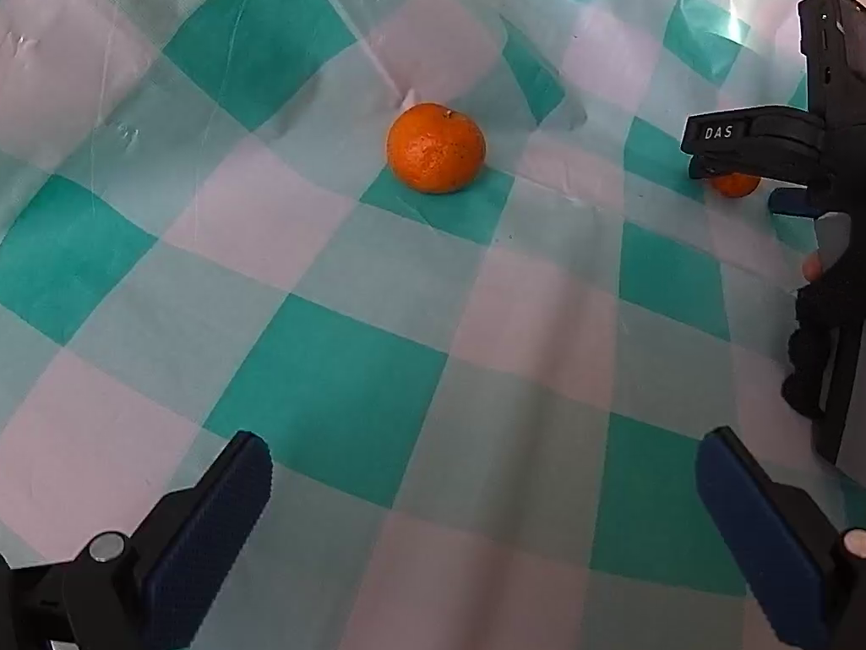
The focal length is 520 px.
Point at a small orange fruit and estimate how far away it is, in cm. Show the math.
Location: (433, 148)
Endpoints: (389, 132), (480, 168)
Size in pixels = sqrt((480 - 389)^2 + (168 - 132)^2) = 98 px
Actual size: about 4.1 cm
Distance = focal length * actual size / size in pixels = 520 * 4.1 / 98 = 21.8 cm
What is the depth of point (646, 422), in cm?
16.8
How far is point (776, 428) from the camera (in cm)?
18.2
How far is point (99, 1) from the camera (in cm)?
10.5
